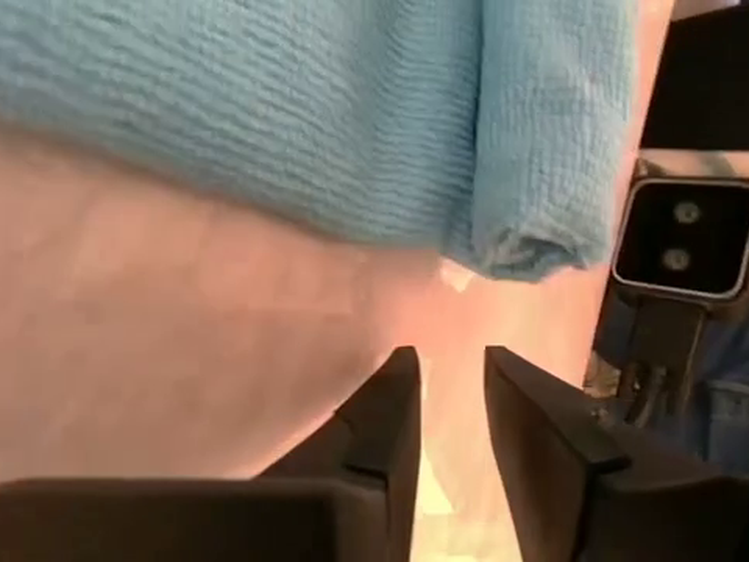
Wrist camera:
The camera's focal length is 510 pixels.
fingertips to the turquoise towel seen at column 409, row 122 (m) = 0.053
